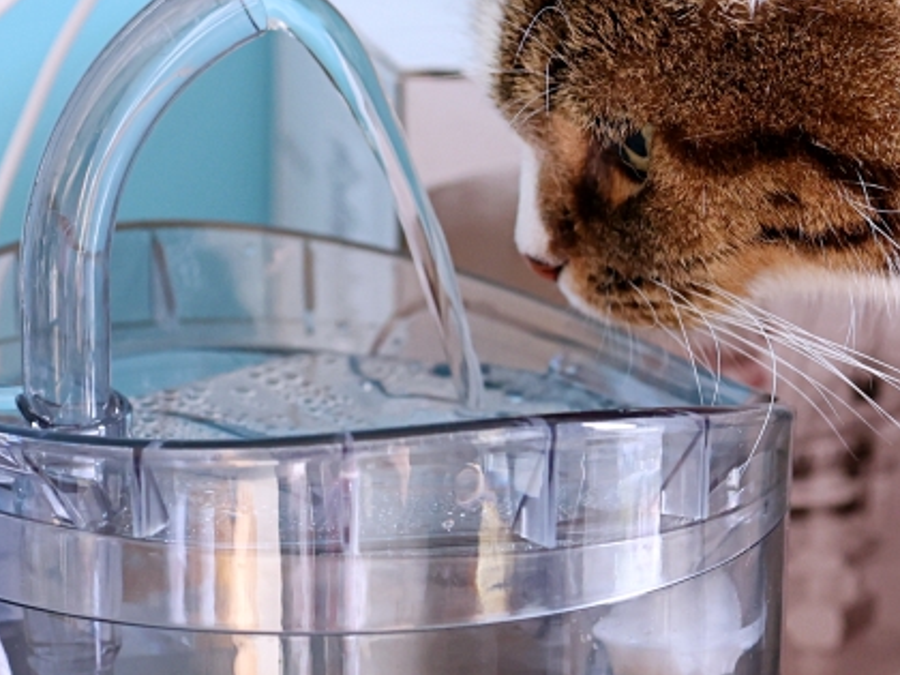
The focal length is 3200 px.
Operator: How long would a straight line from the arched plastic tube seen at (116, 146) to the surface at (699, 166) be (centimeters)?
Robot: About 10.6 centimeters apart.
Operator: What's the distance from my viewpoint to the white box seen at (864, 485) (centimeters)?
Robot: Somewhere near 73.1 centimeters.
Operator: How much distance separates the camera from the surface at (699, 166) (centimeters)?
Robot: The depth is 59.0 centimeters.
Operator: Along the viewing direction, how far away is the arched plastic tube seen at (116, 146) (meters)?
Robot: Roughly 0.564 meters.
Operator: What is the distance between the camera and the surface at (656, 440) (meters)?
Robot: Approximately 0.558 meters.
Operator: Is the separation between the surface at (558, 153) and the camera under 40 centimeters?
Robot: no
